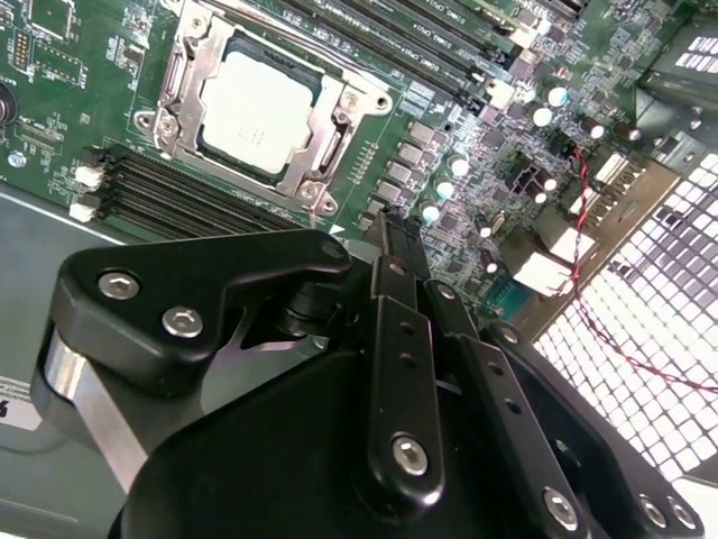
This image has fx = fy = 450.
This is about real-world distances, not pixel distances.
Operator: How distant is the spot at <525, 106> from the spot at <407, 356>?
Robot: roughly 15.6 cm
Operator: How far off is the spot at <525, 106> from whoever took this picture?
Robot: roughly 19.6 cm
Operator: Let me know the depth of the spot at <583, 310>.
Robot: roughly 19.8 cm
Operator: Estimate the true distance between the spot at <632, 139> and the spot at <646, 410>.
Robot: roughly 11.5 cm
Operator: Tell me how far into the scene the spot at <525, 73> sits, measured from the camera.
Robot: roughly 17.2 cm
